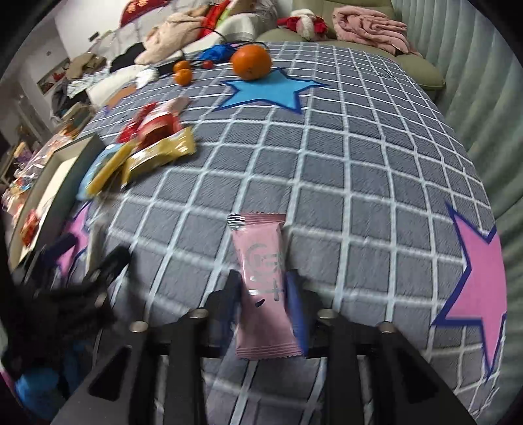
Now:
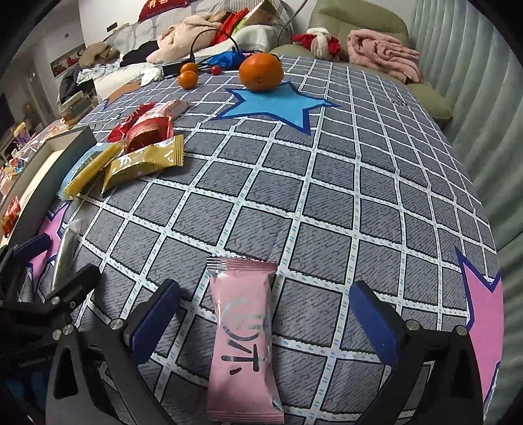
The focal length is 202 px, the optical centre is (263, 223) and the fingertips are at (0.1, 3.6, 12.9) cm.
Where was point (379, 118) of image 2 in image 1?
[366, 92]
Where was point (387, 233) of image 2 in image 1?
[376, 190]
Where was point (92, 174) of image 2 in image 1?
[111, 172]
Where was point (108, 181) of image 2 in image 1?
[128, 176]
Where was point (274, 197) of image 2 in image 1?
[275, 168]
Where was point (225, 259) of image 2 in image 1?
[243, 215]
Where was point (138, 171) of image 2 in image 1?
[154, 163]
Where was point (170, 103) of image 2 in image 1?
[172, 101]
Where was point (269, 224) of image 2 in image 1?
[274, 190]
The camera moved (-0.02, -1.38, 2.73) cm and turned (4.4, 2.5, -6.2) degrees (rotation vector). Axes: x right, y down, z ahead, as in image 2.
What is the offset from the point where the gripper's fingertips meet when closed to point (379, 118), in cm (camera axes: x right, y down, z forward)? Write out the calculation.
Match in image 1: (366, 92)
Lens distortion: too large to triangulate
Depth ≈ 22.5 cm
Right of the camera ≈ 16.6 cm
Down from the camera ≈ -15.0 cm
From the fingertips = (right, down, depth) − fingertips = (16.6, -15.0, 22.5) − (0.1, 3.6, 12.9) = (16.5, -18.6, 9.6) cm
Between the fingers? no
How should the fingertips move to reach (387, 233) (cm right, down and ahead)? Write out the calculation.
Match in image 1: (376, 190)
Lens distortion: large, but it mostly cancels out here
Corrected for the turn = (376, 190) rotated by (-4.4, -2.5, 6.2) degrees = (366, 218)
Parallax in x = 366 − 387 = -21 px
Pixels from centre = 366 − 263 = 103 px
Depth = (focal length × move right − pixels from centre × move ahead) ÷ parallax = (202 × (-0.02) − 103 × 2.73) ÷ (-21) = (-4.04 − 281.19) ÷ (-21) = -285.23 ÷ (-21) = 13.6 cm
Right of the camera ≈ 9.6 cm
Down from the camera ≈ 0.8 cm
From the fingertips = (right, down, depth) − fingertips = (9.6, 0.8, 13.6) − (0.1, 3.6, 12.9) = (9.5, -2.8, 0.7) cm
Between the fingers? no
